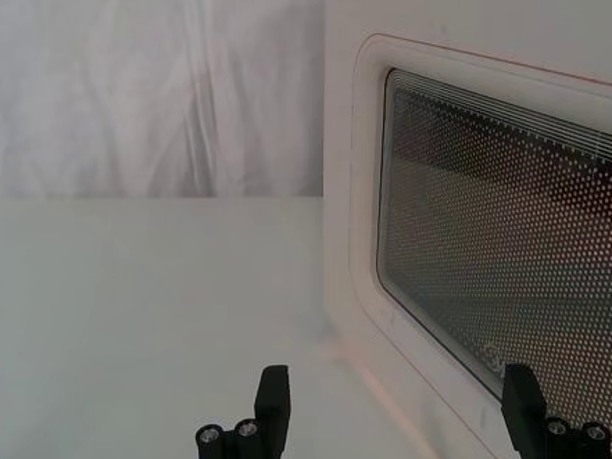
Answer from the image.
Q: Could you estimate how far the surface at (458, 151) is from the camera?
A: The depth is 23.9 cm.
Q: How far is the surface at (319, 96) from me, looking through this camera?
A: It's 65.7 cm away.
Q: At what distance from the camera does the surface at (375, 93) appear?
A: Somewhere near 28.6 cm.
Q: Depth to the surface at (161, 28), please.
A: The depth is 62.5 cm.
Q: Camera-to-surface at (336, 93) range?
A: It's roughly 32.2 cm from the lens.
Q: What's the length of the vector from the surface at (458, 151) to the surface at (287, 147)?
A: About 46.1 cm, straight-line.
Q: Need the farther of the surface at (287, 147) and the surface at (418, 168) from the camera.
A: I'd go with the surface at (287, 147).
